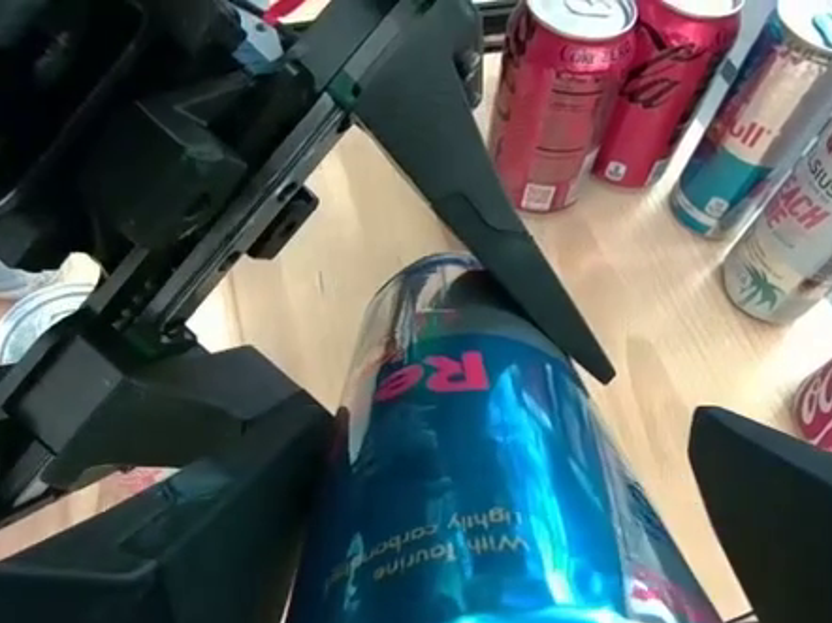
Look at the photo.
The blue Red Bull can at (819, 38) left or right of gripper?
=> right
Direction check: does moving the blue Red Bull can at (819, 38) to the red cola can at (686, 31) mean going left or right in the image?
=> left
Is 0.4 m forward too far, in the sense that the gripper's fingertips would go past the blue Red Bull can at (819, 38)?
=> yes
